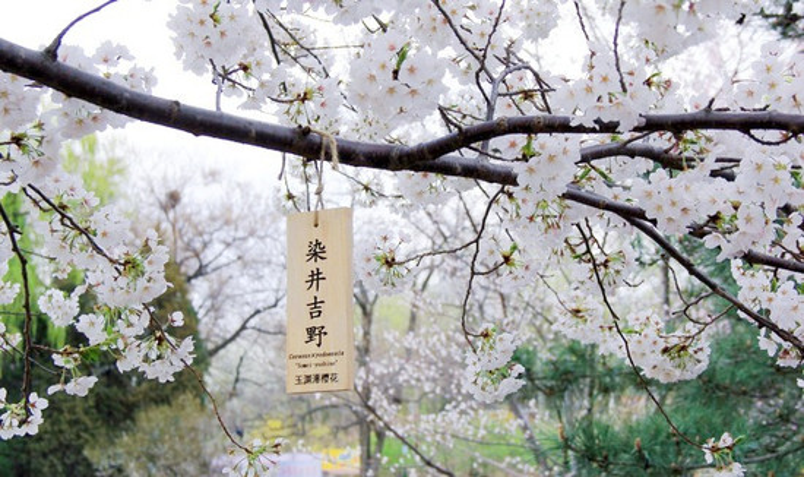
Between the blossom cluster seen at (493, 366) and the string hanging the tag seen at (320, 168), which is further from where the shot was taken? the blossom cluster
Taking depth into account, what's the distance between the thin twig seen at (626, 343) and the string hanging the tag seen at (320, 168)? approximately 39.6 cm
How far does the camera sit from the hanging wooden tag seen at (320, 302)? approximately 111.7 cm
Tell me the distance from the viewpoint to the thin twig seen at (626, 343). approximately 124.7 cm
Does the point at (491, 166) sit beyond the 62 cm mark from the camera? yes
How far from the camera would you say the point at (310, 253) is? approximately 111.7 cm
